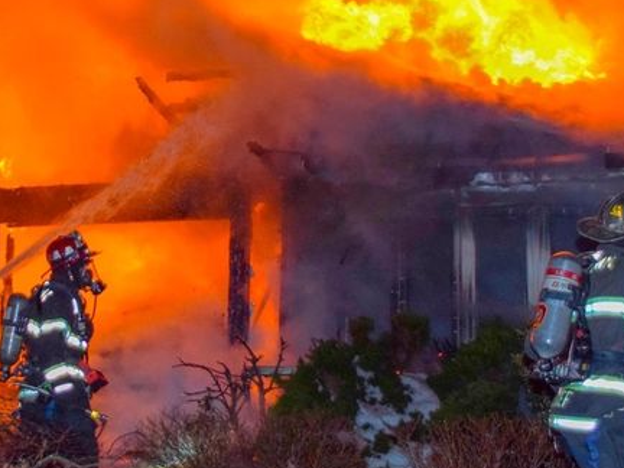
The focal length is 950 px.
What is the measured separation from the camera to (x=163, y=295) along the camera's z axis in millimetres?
14733

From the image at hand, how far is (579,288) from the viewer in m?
4.54

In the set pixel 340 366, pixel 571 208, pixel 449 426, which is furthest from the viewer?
pixel 571 208

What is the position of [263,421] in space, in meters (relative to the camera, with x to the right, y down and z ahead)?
(-0.32, 1.24, 6.32)

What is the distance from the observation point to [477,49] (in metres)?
13.0

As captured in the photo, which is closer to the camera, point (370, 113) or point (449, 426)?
point (449, 426)

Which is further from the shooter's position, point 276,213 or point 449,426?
point 276,213

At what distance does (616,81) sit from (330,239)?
13.6 feet

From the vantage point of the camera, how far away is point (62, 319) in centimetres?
641

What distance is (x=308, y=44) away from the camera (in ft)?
38.4

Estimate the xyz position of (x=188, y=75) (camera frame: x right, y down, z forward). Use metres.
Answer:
(-1.58, -2.03, 12.10)

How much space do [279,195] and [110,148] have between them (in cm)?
569

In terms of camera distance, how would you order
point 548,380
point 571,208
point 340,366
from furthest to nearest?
1. point 571,208
2. point 340,366
3. point 548,380

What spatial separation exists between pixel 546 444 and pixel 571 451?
111cm

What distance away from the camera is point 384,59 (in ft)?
37.9

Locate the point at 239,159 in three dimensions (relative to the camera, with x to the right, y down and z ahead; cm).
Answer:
(-92, -94, 1195)

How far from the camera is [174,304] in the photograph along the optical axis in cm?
1449

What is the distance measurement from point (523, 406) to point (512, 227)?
13.7ft

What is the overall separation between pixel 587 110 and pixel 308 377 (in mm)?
4773

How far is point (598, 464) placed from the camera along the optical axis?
14.4 ft

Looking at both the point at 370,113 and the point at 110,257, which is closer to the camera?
the point at 370,113

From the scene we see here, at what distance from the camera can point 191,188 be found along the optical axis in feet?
41.4

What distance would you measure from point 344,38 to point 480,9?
2118mm
